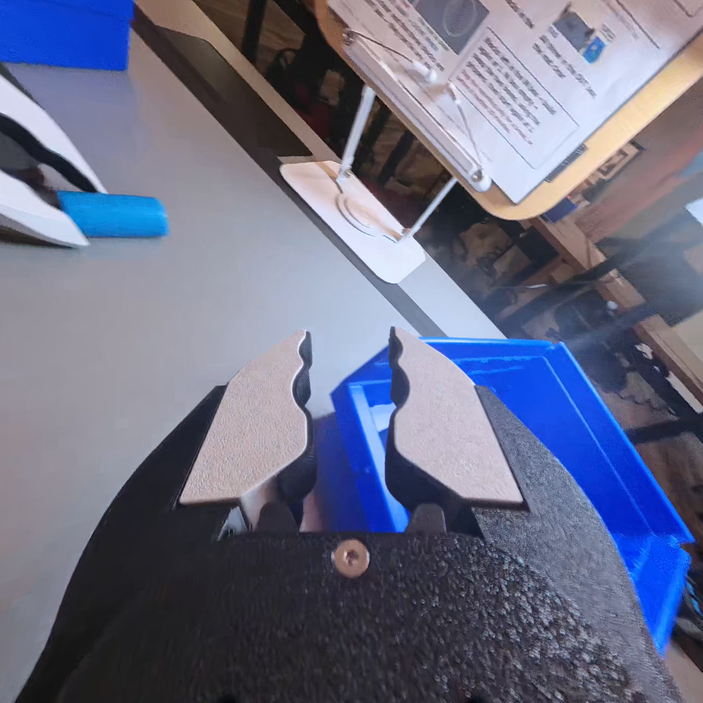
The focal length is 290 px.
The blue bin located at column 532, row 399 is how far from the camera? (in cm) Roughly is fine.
Along the camera's viewing axis, the blue bin located at column 532, row 399 is 37cm out.
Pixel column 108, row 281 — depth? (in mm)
The depth of pixel column 108, row 281 is 215mm.
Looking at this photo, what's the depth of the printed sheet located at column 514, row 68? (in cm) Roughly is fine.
The printed sheet located at column 514, row 68 appears at a camera distance of 28cm.
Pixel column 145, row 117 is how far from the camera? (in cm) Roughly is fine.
The z-distance from the camera to pixel column 145, row 117 is 32cm.
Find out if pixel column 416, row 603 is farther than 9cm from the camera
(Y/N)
N.
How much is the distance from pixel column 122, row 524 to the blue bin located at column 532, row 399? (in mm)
The blue bin located at column 532, row 399 lies at a distance from pixel column 122, row 524 of about 418mm.
